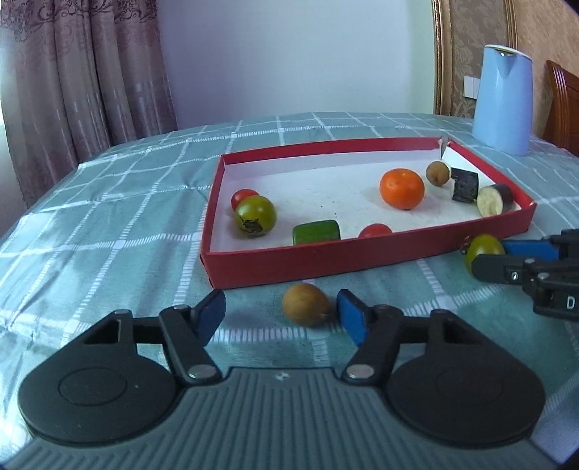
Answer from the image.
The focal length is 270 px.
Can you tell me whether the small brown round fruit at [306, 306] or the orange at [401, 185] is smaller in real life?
The small brown round fruit.
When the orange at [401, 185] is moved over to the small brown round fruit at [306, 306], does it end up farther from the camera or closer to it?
Closer.
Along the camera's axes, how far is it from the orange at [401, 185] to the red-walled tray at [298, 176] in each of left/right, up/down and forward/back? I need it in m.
Left: 0.091 meters, then up: 0.021 meters, then forward: 0.082 meters.
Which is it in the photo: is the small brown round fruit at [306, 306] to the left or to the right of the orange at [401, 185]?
Left.
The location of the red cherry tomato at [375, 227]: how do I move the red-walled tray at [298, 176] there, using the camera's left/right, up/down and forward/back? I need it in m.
Right: 0.048 meters, then down: 0.060 meters, then back: 0.127 meters.
